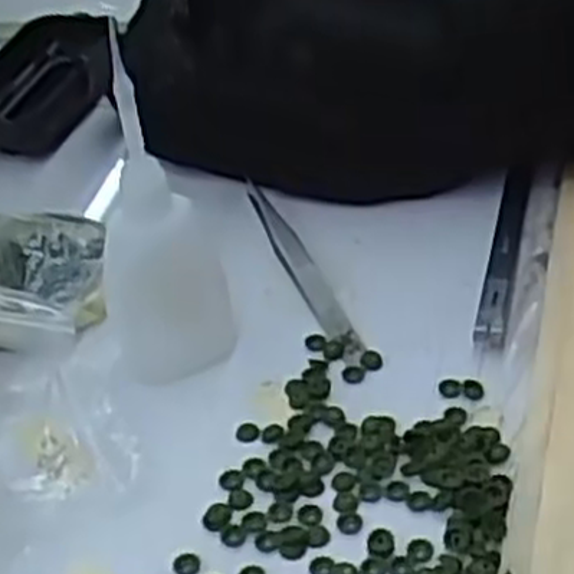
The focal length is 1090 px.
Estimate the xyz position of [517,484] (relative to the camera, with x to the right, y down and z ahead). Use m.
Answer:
(0.074, 0.063, 0.341)

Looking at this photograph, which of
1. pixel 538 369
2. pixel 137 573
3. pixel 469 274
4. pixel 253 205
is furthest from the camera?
pixel 253 205

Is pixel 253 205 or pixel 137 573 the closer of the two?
pixel 137 573

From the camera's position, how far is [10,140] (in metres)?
0.531

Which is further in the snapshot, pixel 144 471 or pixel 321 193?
pixel 321 193

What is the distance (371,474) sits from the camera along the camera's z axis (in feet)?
1.153

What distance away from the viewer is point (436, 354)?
1.322ft

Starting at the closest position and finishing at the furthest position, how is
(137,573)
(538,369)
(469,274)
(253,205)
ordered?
(137,573), (538,369), (469,274), (253,205)

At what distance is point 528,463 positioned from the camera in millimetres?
348

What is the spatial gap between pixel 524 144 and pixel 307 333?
0.473 ft

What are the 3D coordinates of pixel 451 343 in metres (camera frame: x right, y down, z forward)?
(0.062, 0.021, 0.405)

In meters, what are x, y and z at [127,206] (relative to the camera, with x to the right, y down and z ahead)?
(-0.053, -0.026, 0.373)

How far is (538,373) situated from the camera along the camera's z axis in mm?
381

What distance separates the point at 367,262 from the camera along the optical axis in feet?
1.470

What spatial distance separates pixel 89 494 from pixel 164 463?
2.6 cm

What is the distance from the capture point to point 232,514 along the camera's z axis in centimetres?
34.5

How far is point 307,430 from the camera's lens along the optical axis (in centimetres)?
37.1

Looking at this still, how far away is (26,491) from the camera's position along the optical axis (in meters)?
0.359

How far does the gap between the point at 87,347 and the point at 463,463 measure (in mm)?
152

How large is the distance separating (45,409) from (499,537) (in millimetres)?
171

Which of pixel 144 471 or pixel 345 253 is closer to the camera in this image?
pixel 144 471

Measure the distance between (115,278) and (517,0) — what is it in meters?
0.210

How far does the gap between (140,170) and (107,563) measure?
0.418 feet
